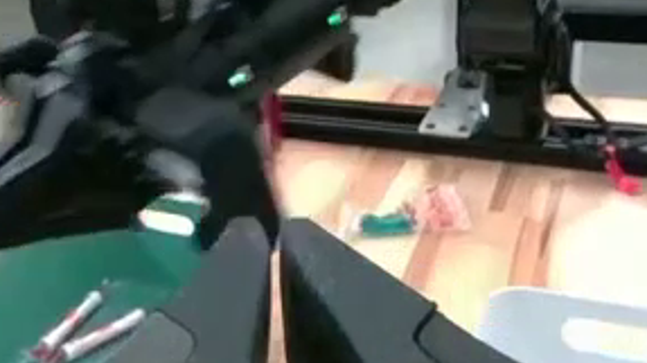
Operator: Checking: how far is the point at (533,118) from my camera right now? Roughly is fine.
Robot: 0.72 meters
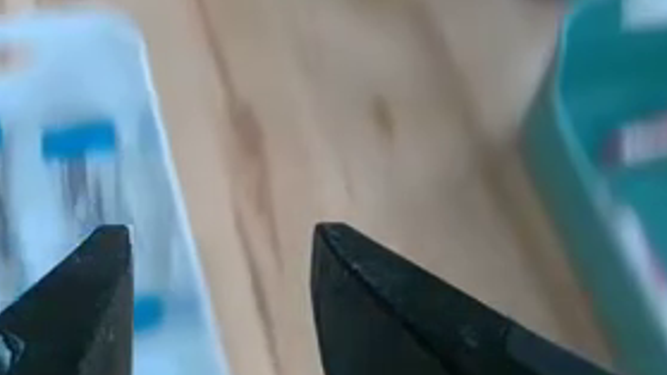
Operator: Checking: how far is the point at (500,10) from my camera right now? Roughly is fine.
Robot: 0.43 meters
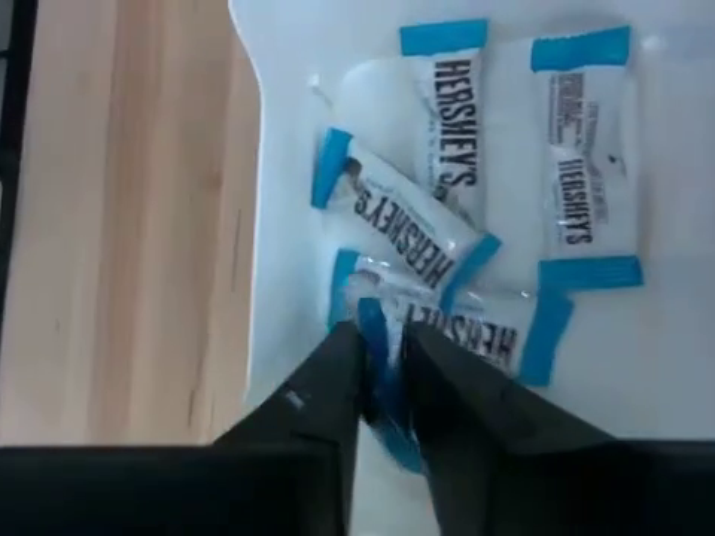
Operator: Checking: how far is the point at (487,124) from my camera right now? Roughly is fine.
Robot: 0.19 meters
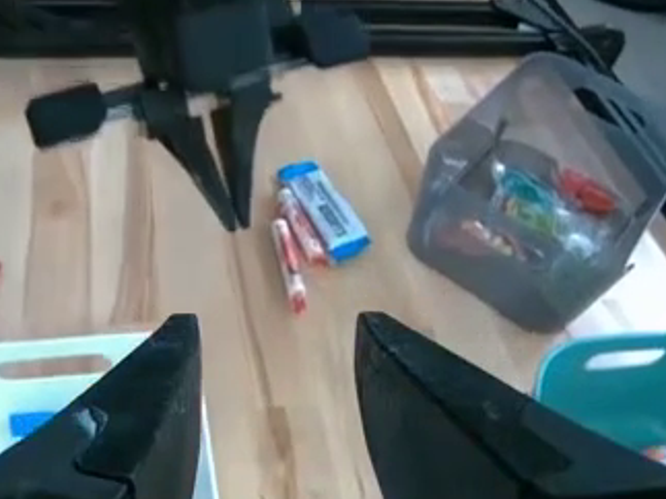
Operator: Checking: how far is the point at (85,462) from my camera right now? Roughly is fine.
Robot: 0.06 meters
